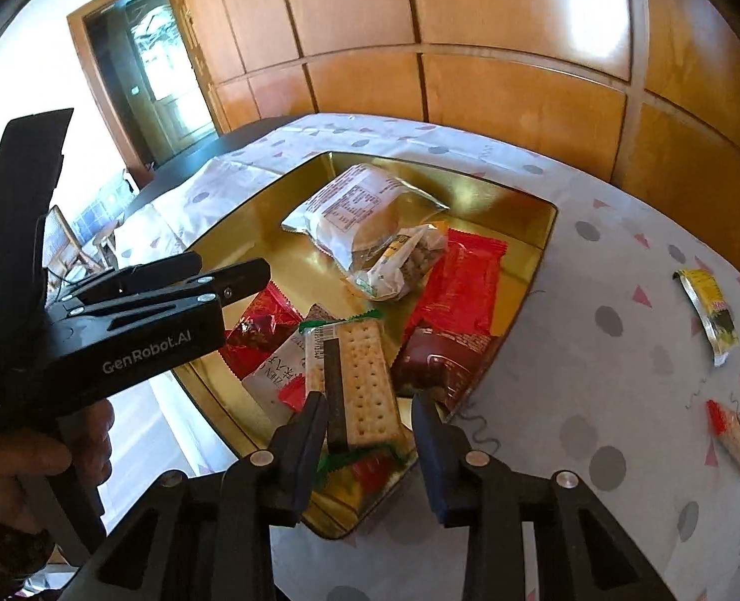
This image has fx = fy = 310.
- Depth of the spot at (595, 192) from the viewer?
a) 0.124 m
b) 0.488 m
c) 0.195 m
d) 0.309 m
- d
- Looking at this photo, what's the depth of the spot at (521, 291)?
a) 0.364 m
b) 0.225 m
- b
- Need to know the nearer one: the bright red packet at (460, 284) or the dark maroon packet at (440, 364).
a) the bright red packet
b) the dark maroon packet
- b
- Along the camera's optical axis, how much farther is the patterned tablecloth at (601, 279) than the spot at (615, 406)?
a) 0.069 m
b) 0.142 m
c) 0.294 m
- a
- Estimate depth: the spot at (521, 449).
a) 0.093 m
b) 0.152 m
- b
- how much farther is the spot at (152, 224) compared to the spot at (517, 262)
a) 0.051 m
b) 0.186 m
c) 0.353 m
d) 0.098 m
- b
